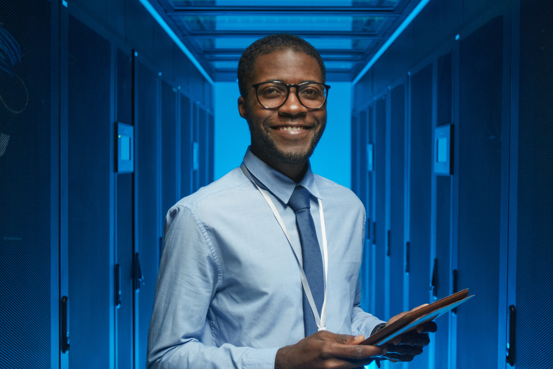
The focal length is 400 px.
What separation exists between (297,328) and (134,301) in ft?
6.83

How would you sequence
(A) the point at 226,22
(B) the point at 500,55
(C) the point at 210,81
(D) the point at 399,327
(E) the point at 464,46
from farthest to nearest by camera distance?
(C) the point at 210,81 → (A) the point at 226,22 → (E) the point at 464,46 → (B) the point at 500,55 → (D) the point at 399,327

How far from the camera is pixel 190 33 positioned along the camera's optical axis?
13.1 feet

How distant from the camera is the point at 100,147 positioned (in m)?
2.19

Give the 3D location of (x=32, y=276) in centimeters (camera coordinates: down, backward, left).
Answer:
(34, -151, 92)

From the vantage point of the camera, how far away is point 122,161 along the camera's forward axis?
2.48 m

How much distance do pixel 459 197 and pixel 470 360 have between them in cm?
84

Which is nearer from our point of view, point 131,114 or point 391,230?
point 131,114

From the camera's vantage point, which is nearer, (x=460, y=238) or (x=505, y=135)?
(x=505, y=135)

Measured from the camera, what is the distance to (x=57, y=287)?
5.57 ft

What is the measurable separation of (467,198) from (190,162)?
3.35 m

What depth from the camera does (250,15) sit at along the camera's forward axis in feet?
11.1

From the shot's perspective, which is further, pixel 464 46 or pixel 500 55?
pixel 464 46

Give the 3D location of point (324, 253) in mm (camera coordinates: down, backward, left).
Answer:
(191, -1117, -133)

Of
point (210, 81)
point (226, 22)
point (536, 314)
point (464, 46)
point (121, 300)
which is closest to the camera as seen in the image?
point (536, 314)

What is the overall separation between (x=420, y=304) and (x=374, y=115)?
232cm

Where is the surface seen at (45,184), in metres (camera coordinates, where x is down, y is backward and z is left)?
(0.00, -1.61, 0.92)

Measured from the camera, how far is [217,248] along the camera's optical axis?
1.00 m

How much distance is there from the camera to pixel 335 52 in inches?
185

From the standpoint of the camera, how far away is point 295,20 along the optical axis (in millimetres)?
3660

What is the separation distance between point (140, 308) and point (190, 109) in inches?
99.8

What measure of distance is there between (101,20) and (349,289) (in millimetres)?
2003

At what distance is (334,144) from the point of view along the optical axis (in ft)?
22.0
